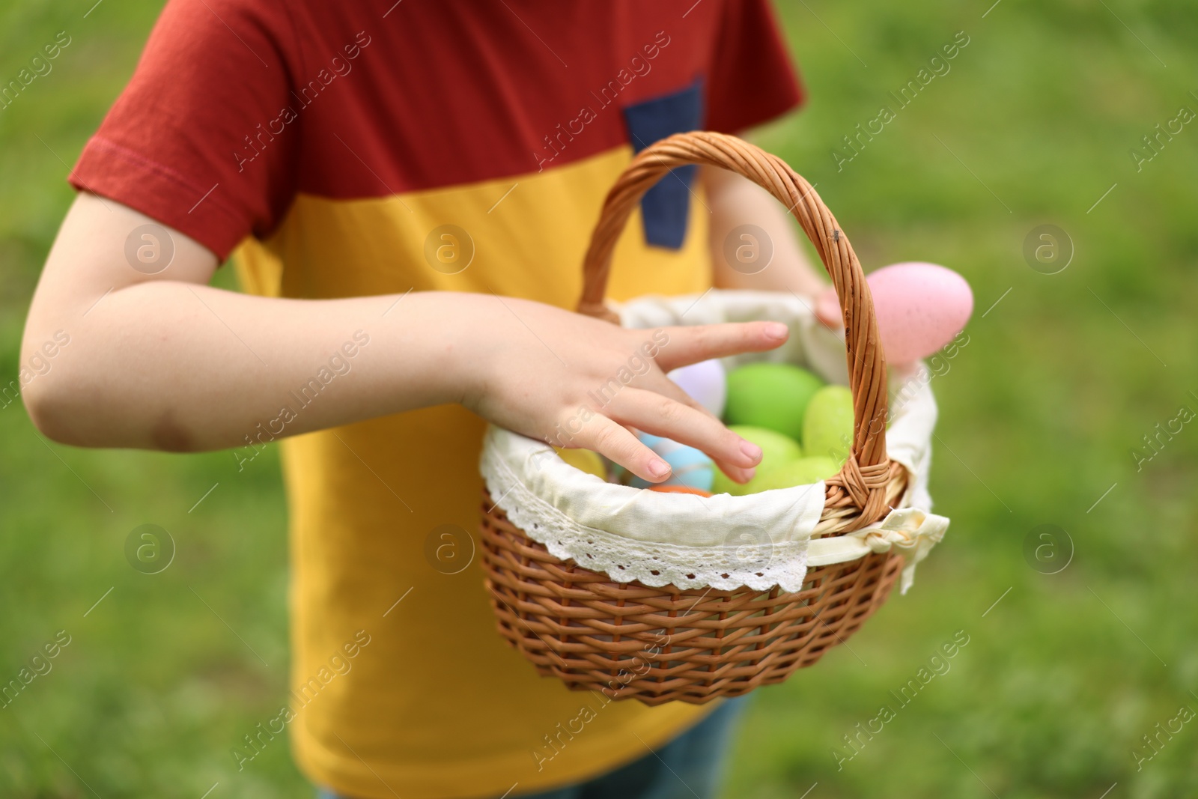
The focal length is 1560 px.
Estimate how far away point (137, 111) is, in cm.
62.6
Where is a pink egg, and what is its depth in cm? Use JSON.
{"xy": [912, 308], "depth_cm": 69.3}
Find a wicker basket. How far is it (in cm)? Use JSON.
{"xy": [710, 621], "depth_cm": 61.7}
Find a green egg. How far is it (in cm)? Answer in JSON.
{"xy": [770, 397], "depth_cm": 74.2}
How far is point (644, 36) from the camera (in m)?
0.767
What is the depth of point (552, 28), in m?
0.722
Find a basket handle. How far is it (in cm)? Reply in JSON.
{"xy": [834, 257], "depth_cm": 60.9}
